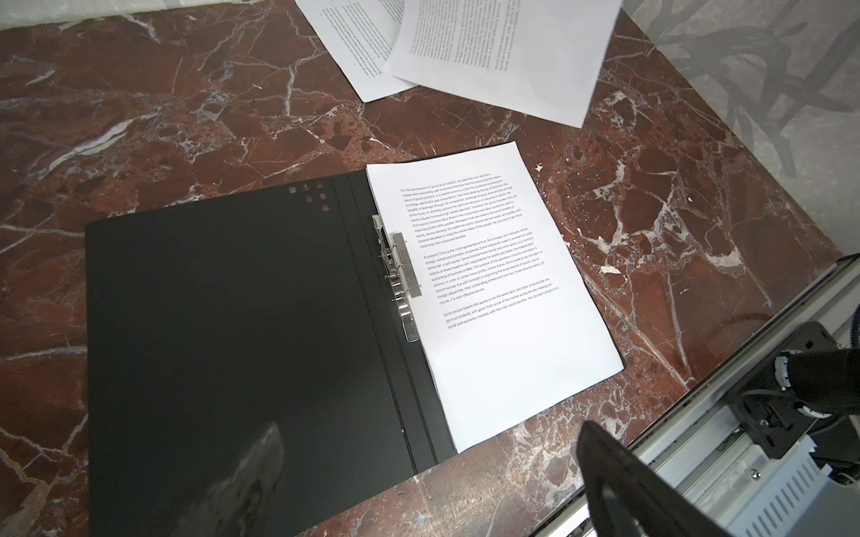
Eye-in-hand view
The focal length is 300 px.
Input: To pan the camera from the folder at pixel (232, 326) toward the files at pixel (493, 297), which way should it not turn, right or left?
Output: left
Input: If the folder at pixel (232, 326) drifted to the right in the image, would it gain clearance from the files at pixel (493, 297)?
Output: no
